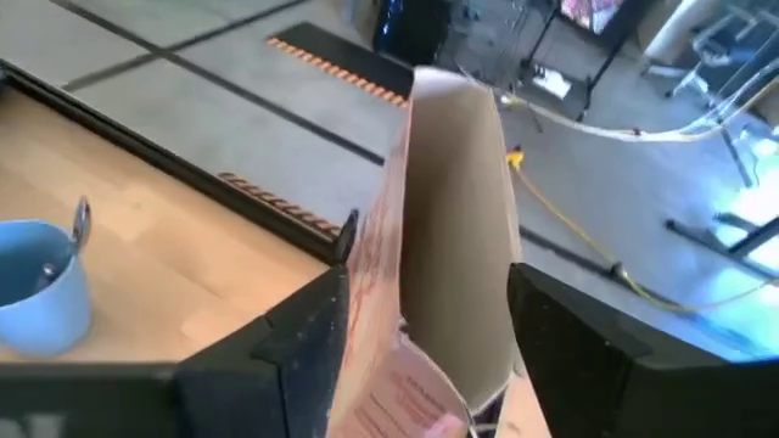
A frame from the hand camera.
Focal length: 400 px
jaw alignment to the cup at column 44, row 302 (cm) ... left by 24.6 and down by 9.4
